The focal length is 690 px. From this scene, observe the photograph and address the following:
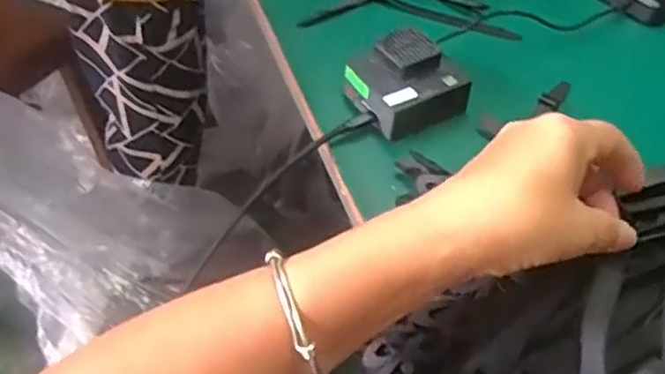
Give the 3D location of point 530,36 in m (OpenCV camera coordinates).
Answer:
(0.178, -0.135, 0.618)

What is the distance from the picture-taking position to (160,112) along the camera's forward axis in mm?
982

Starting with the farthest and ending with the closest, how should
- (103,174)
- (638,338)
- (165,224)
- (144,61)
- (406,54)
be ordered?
(165,224) > (103,174) > (144,61) > (406,54) > (638,338)

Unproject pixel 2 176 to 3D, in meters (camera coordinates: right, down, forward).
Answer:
(-0.485, -0.015, 1.008)

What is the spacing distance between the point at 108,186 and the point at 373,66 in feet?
2.01

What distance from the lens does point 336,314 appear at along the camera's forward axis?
286mm

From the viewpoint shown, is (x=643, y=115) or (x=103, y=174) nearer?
(x=643, y=115)

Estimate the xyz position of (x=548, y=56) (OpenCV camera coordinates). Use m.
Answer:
(0.194, -0.117, 0.619)

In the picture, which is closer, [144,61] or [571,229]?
[571,229]

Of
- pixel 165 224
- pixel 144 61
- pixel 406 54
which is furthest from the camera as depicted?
pixel 165 224

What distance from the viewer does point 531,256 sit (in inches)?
11.87

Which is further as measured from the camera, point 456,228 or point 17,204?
point 17,204

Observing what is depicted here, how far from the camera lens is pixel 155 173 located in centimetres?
104.0

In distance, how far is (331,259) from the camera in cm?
29.3

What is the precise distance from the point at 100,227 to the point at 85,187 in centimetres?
8.7

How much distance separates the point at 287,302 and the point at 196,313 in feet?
0.13

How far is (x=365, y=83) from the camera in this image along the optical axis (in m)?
0.54

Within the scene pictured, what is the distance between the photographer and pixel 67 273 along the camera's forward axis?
0.99m

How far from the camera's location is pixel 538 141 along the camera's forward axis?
31.3 centimetres

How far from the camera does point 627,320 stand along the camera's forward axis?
0.35m

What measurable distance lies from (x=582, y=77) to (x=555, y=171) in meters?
0.35

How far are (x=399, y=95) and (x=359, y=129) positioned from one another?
0.04 meters

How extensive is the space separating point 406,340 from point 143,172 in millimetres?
760
